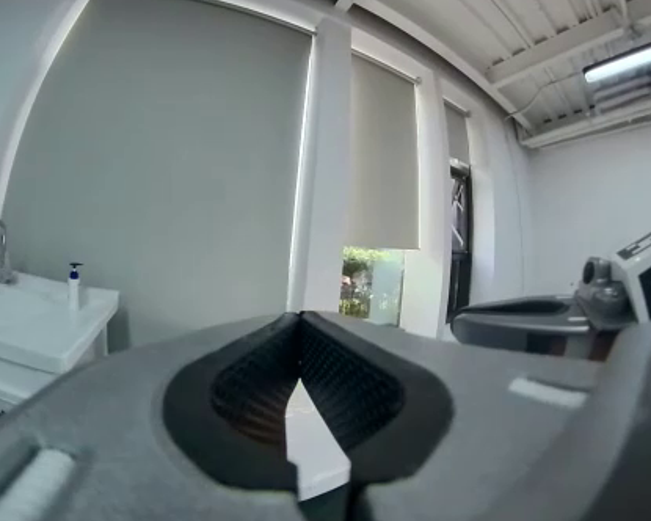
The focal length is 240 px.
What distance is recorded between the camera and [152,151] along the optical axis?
0.851 meters

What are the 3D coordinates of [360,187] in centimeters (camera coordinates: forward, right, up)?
(144.6, 22.5, 45.4)

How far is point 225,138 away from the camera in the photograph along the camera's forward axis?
101.1 cm

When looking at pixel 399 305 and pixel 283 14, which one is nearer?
pixel 283 14

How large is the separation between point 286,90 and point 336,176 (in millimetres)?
621

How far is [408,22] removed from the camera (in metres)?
1.111

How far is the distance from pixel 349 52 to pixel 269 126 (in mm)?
749

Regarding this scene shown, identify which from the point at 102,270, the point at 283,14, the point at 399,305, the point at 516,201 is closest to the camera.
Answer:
the point at 102,270

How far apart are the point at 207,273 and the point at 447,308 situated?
2.324 meters

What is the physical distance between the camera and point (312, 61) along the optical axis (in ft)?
3.792

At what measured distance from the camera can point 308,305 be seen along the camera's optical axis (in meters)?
1.178

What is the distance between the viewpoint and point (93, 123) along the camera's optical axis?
2.208ft

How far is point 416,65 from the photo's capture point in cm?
143.6

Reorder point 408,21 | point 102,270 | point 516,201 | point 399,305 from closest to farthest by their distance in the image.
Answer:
point 102,270 → point 408,21 → point 399,305 → point 516,201

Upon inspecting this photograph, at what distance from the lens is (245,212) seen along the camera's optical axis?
1.121 meters

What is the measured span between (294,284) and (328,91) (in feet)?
3.561

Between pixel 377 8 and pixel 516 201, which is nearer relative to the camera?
pixel 377 8

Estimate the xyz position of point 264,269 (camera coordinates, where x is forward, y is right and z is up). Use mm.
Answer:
(1210, -312, -51)

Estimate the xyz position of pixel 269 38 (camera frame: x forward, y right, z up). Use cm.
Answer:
(101.5, -32.9, 134.9)

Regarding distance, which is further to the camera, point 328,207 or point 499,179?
point 499,179

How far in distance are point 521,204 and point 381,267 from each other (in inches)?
82.48

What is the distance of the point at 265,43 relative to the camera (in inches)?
39.78

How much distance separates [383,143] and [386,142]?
3.9 centimetres
